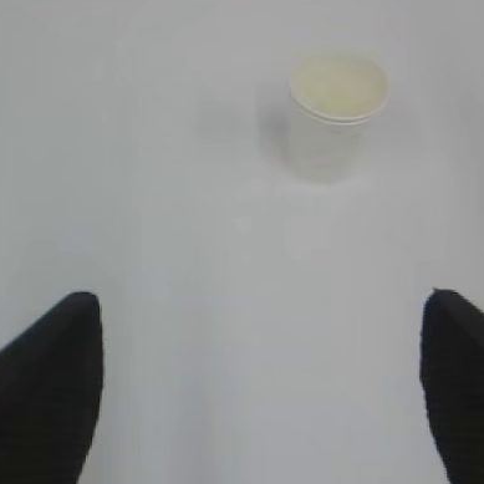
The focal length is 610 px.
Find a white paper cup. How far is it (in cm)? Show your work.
Pixel: (339, 90)
Endpoints: (335, 179), (340, 53)
Size in the image = √((340 − 335)² + (179 − 53)²) = 126 px
Physical size ≈ 9.4 cm
Distance = focal length × physical size / size in the image = 610 × 9.4 / 126 = 45.5 cm
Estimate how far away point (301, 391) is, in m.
0.377
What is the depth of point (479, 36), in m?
0.594
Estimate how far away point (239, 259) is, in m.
0.432
